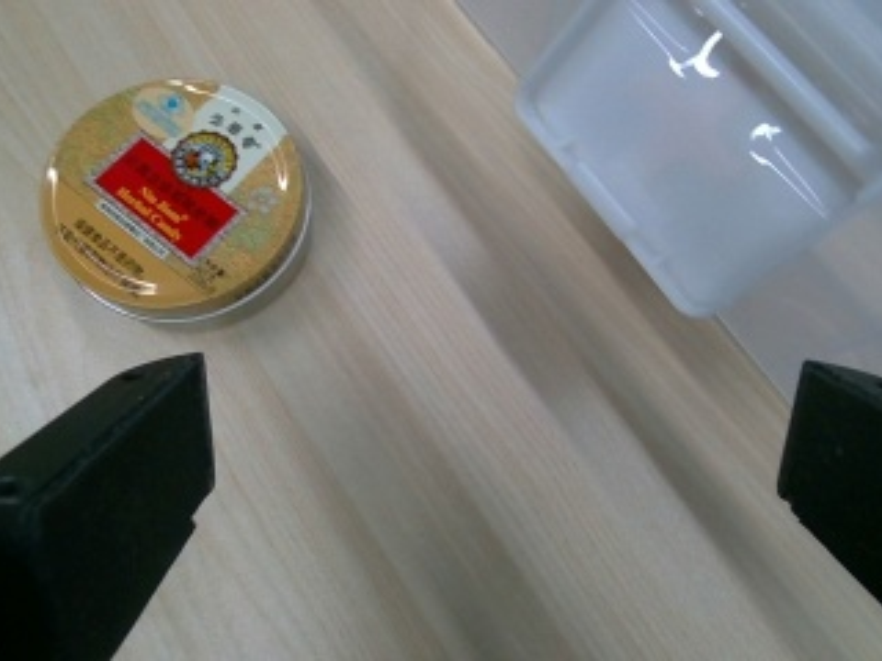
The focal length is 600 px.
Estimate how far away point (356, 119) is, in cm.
19.8
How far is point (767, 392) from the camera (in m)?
0.180
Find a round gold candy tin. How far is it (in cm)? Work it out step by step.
Pixel: (175, 188)
Endpoints: (42, 201), (307, 201)
Apparent size = 307 - 42 = 265 px
Real size ≈ 6.9 cm
Distance = focal length × real size / apparent size = 600 × 6.9 / 265 = 15.6 cm
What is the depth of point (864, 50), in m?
0.095
